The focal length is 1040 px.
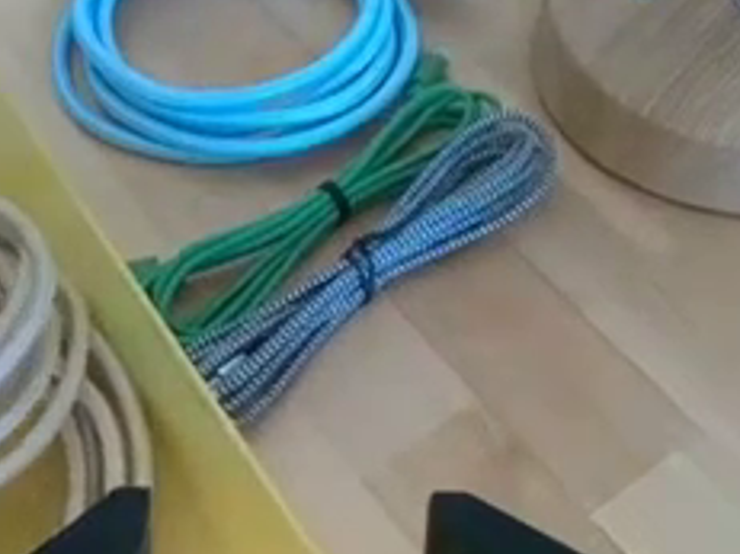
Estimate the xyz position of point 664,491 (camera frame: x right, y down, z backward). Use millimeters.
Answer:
(86, 65, -325)

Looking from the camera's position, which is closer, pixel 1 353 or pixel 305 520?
pixel 1 353

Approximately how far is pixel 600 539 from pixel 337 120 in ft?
0.562

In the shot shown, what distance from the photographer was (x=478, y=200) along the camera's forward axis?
36.9cm

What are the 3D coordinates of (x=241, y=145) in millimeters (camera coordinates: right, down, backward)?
(-47, -47, -379)

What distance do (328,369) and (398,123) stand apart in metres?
0.098

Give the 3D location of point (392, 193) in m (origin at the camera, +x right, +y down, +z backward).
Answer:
(0.006, -0.029, -0.379)

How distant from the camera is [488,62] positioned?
42.6 cm

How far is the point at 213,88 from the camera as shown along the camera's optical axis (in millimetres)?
412

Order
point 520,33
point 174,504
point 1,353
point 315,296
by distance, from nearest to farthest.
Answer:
point 1,353
point 174,504
point 315,296
point 520,33

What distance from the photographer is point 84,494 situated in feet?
0.973

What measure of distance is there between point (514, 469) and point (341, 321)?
0.237ft

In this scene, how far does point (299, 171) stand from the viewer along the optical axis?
389mm

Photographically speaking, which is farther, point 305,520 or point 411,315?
point 411,315

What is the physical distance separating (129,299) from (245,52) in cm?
15.2

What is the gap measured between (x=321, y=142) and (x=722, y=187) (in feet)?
0.446

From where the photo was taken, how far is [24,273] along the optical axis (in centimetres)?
29.3

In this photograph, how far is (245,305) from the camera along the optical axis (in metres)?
0.346

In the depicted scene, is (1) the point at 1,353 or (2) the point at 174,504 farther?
(2) the point at 174,504

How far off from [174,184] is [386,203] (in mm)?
77

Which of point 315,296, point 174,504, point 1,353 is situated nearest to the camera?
point 1,353

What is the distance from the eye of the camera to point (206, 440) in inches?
11.53

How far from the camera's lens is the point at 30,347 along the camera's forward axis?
279 mm
